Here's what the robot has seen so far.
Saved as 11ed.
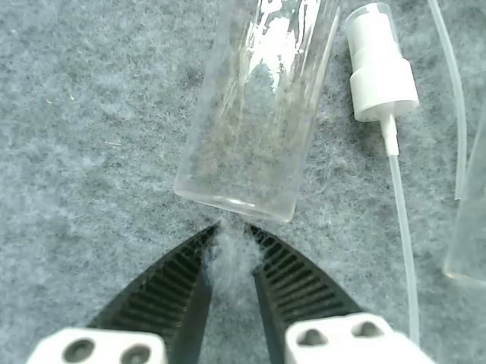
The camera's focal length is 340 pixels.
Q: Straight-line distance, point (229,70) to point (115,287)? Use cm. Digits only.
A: 9.9
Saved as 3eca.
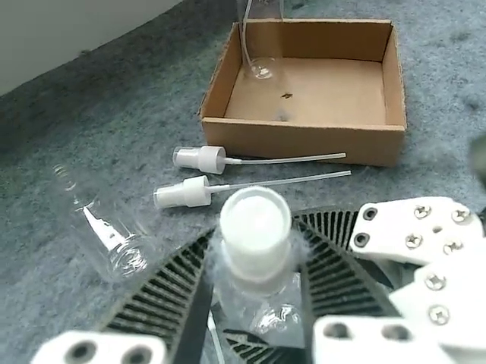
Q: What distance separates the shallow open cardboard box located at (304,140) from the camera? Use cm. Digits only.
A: 25.7
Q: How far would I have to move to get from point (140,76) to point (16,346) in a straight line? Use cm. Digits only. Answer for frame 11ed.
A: 11.8
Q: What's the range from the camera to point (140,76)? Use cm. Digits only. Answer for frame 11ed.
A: 14.3
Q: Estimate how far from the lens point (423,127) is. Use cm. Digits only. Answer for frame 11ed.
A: 14.0
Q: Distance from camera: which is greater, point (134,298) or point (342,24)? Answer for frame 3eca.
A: point (342,24)
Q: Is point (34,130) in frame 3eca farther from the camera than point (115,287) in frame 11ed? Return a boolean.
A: True
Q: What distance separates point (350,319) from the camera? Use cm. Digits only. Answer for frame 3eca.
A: 7.9
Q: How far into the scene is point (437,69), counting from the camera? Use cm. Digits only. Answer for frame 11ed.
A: 14.2
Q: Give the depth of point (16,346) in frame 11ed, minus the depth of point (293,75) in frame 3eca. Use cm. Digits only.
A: -20.0
